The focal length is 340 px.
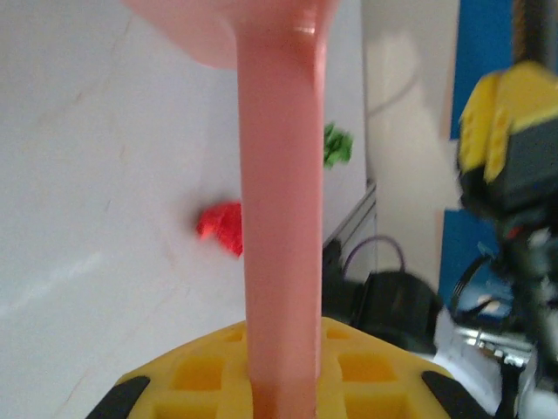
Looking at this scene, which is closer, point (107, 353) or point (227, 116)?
point (107, 353)

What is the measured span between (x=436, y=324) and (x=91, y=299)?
0.328m

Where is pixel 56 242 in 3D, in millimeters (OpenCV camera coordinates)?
(-108, 16, 165)

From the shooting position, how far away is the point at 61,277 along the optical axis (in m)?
0.168

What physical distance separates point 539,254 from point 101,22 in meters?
0.289

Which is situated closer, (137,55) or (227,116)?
(137,55)

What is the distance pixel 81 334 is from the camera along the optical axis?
18.0 centimetres

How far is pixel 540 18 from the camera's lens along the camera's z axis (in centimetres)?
19.4

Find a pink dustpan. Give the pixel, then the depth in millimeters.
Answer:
[279,218], 55 millimeters

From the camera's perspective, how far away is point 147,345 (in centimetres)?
22.0

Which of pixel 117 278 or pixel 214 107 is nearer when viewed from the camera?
pixel 117 278

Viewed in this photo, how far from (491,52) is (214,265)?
1.683 ft

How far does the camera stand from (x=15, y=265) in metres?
0.150

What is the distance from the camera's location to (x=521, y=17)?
19.8cm

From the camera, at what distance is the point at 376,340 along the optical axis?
0.246 feet

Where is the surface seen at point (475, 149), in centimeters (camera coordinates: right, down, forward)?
(13.0, -3.9, 22.6)

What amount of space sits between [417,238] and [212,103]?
55.1cm

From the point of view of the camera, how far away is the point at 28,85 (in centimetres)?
14.8
